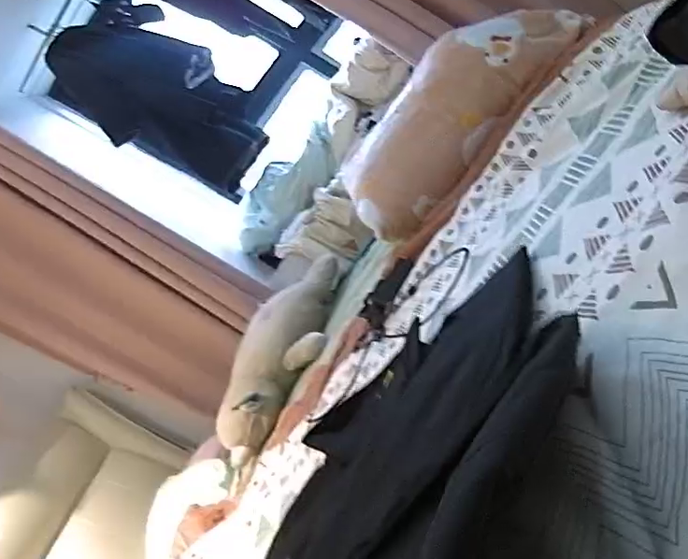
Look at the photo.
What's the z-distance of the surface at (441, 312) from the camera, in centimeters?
~74.6 centimeters.

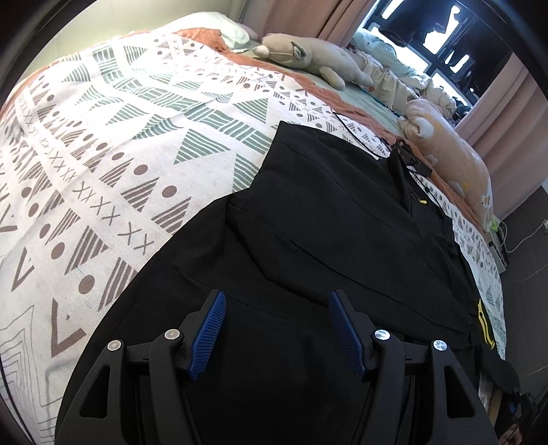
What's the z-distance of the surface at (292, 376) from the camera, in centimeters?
~12.3 centimeters.

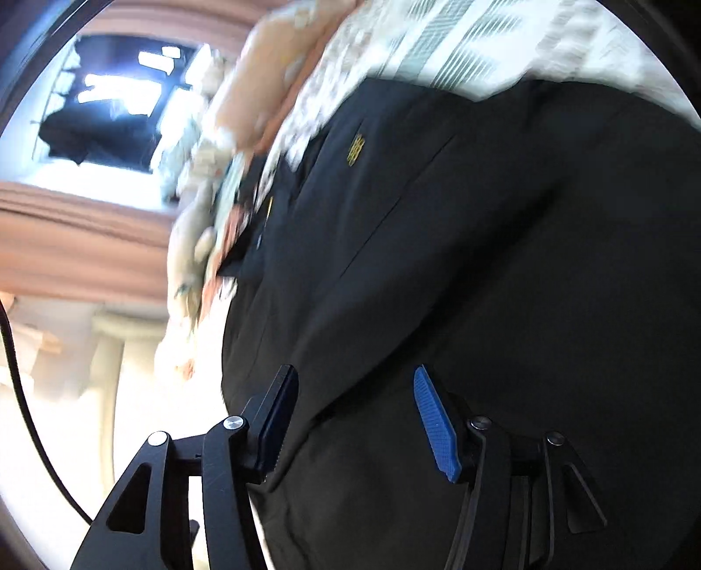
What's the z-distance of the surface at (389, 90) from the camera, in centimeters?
~20.2 centimeters.

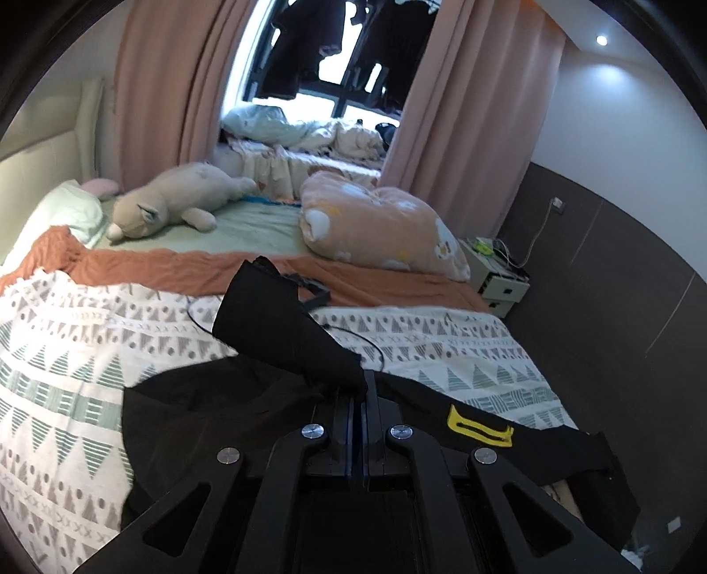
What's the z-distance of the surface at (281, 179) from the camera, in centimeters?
~114.4 centimeters.

